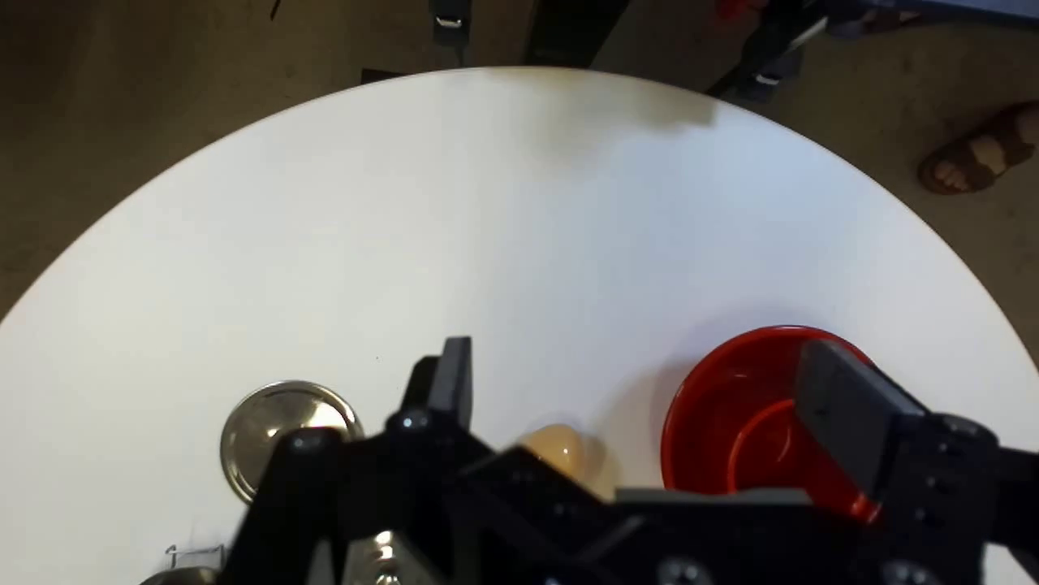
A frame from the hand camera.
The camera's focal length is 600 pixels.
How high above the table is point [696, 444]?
About 4.1 centimetres.
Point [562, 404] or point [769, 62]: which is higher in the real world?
Point [769, 62].
